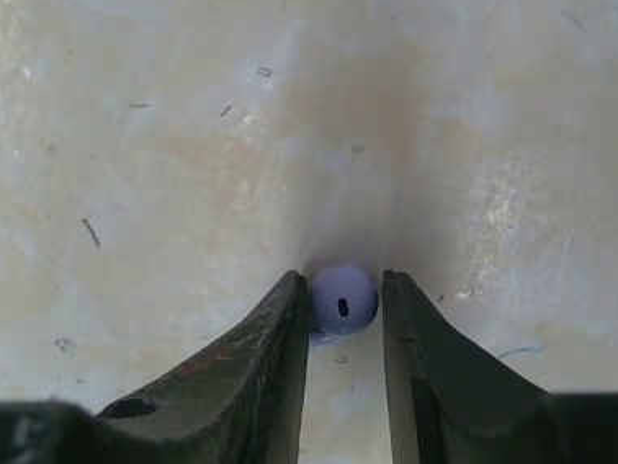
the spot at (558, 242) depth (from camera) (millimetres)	145
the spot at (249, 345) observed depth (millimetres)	100
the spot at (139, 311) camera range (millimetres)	160
